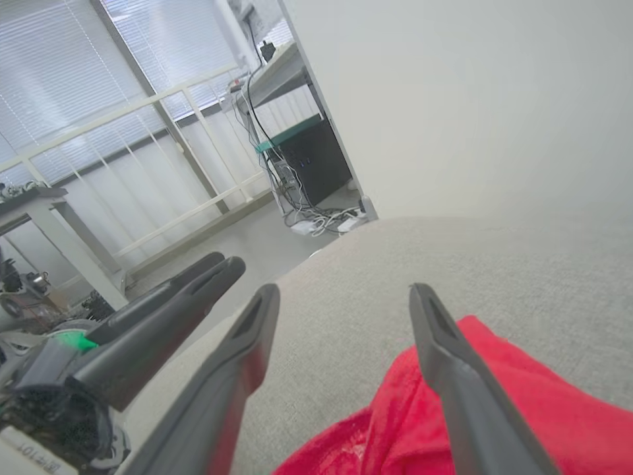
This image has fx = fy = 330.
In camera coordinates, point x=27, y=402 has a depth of 4.1 in.
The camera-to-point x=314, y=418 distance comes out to 9.3 in.
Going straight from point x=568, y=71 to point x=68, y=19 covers 111.6 in.
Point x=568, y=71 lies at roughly 19.1 in from the camera.
